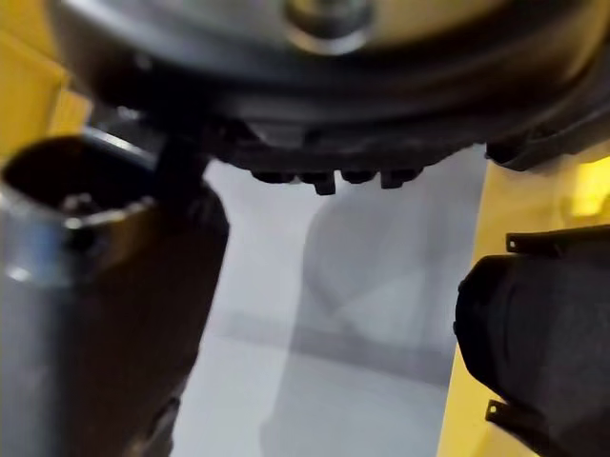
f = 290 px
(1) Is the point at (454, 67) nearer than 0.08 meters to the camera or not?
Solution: Yes.
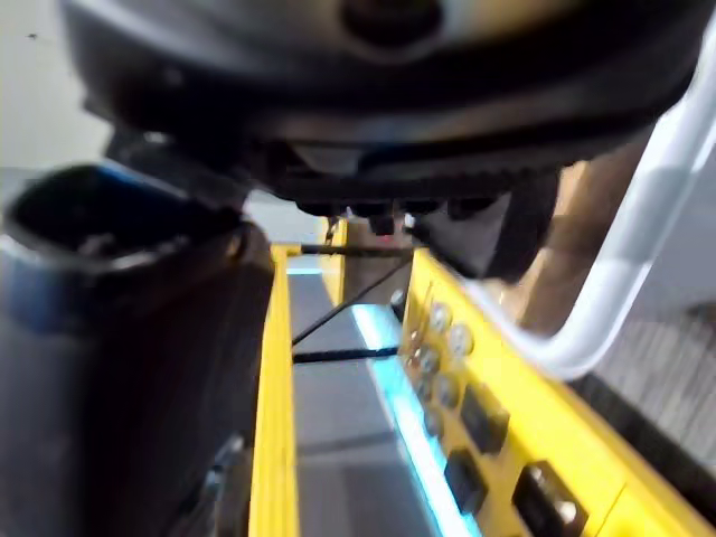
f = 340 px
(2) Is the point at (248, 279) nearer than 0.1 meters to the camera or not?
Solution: Yes.
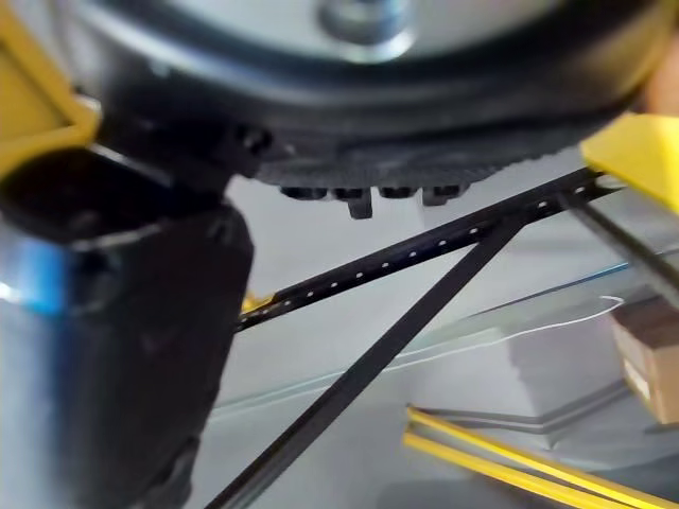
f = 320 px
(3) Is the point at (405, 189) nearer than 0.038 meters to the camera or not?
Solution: No.
